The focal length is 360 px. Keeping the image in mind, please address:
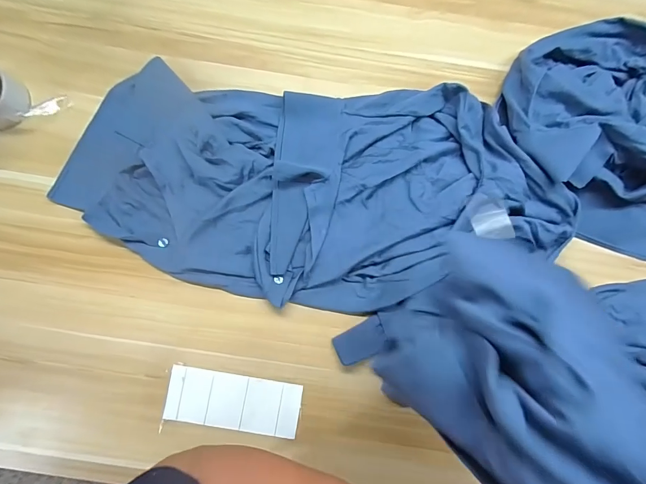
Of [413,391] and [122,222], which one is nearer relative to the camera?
[413,391]

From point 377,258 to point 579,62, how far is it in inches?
16.87

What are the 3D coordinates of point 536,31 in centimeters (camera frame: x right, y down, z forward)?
(33.4, -32.8, 55.7)

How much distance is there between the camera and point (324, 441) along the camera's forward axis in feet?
1.67

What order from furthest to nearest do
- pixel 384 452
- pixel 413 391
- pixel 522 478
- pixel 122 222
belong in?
pixel 122 222 > pixel 384 452 > pixel 413 391 > pixel 522 478

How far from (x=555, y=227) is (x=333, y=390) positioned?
38.2 centimetres

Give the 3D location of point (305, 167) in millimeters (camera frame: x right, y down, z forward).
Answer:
(-24, -102, 490)

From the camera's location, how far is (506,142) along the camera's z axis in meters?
0.50

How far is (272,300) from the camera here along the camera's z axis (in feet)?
1.65

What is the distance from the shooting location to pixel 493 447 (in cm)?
22.9

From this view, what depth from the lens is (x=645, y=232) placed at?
20.53 inches

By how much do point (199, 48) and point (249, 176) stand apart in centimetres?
22.4

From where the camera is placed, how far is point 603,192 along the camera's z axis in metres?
0.51

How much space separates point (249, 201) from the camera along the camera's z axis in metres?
0.52

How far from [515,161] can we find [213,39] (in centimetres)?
48.5

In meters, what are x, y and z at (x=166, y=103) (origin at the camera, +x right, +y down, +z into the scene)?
(-0.229, -0.203, 0.530)

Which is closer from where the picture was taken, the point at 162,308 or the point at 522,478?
the point at 522,478

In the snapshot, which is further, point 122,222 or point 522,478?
point 122,222

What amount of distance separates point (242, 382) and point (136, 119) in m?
0.41

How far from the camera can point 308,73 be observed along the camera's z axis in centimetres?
55.4

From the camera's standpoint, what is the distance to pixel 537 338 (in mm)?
228

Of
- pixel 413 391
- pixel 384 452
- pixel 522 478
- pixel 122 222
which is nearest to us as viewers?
pixel 522 478

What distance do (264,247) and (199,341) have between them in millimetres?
171
